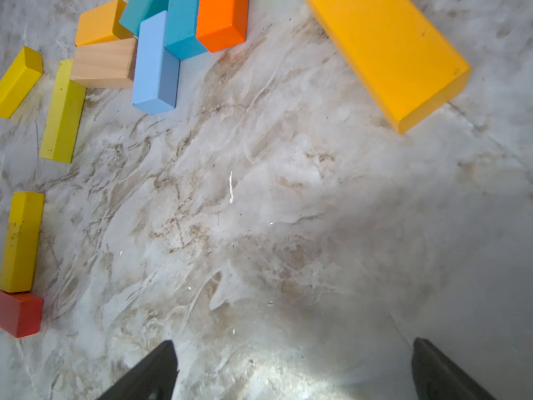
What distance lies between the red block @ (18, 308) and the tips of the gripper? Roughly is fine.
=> The red block @ (18, 308) is 27 cm away.
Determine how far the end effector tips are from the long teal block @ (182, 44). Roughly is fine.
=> The long teal block @ (182, 44) is 19 cm away.
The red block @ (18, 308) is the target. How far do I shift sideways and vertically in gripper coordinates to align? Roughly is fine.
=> To line the gripper up with the red block @ (18, 308) in its own frame, it should move 24 cm left and 7 cm down.
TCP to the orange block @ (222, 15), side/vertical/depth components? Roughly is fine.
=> Estimate: 4 cm left, 12 cm up and 11 cm forward.
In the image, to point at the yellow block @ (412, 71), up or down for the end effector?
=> Move up in the image.
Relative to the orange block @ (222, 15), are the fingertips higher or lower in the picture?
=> In the picture, the fingertips appear lower than the orange block @ (222, 15).
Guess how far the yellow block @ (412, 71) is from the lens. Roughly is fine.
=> Looks like 10 cm.
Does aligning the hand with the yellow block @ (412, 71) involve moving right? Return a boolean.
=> true
